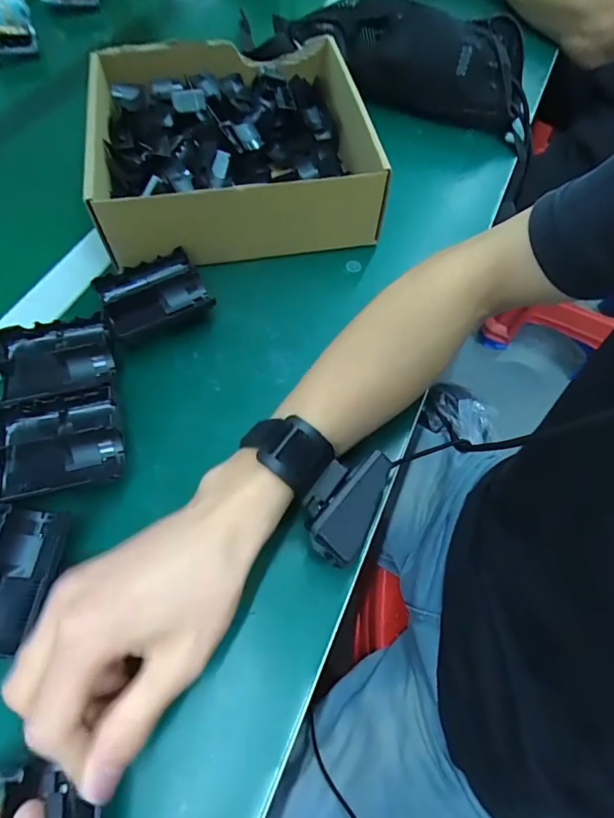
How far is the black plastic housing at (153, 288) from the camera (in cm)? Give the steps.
Edges: (104, 314), (200, 278)
True size: about 8.2 cm
Apparent size = sqrt((200 - 104)^2 + (314 - 278)^2) = 103 px
Focal length: about 450 px
Distance from the camera = focal length * true size / apparent size = 450 * 8.2 / 103 = 35.8 cm
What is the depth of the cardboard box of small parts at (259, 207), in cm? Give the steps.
Edges: (84, 165), (390, 165)
True size: about 29.4 cm
Apparent size = 390 - 84 = 306 px
Distance from the camera = focal length * true size / apparent size = 450 * 29.4 / 306 = 43.2 cm
